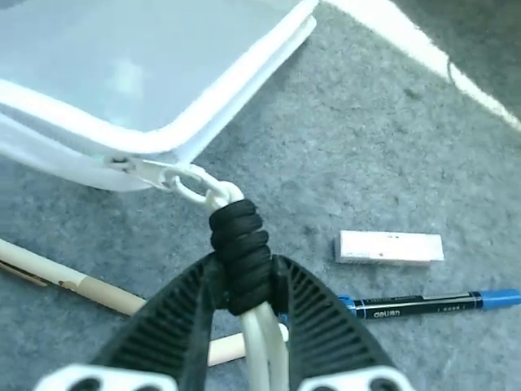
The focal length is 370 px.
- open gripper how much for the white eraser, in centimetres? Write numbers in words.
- two centimetres
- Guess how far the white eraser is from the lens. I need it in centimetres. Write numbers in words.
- twenty-one centimetres
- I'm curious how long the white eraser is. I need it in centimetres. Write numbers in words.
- six centimetres
